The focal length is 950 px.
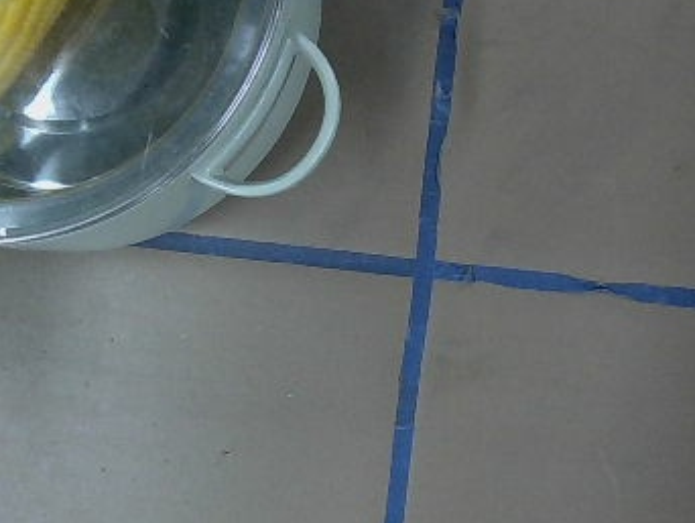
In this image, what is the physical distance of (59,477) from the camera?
0.51 m

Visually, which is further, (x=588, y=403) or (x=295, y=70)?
(x=588, y=403)

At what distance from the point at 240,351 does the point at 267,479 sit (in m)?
0.07

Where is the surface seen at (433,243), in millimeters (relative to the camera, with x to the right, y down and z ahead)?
(45, -10, 497)

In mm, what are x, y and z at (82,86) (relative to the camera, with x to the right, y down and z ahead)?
(-126, -83, 448)

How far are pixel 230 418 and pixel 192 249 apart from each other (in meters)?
0.09

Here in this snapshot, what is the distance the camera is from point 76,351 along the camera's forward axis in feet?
1.66

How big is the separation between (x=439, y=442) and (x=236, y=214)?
16.2 centimetres

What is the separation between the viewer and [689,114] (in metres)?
0.49

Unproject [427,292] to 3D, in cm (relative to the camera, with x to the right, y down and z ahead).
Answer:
(4.2, 1.6, 49.8)

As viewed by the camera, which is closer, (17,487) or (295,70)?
(295,70)

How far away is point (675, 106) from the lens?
0.49 meters

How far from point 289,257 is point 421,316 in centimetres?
7.6

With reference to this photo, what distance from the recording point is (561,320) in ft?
1.63

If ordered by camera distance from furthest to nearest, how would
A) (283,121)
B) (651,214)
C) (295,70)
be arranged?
1. (651,214)
2. (283,121)
3. (295,70)

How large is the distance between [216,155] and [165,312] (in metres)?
0.15

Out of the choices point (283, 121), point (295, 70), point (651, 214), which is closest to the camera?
point (295, 70)

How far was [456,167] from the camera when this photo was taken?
49.5cm

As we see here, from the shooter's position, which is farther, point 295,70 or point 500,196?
point 500,196

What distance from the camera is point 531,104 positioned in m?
0.49

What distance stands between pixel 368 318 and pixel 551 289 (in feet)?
0.32

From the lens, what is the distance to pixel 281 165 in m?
0.50

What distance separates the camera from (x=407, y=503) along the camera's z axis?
19.79 inches
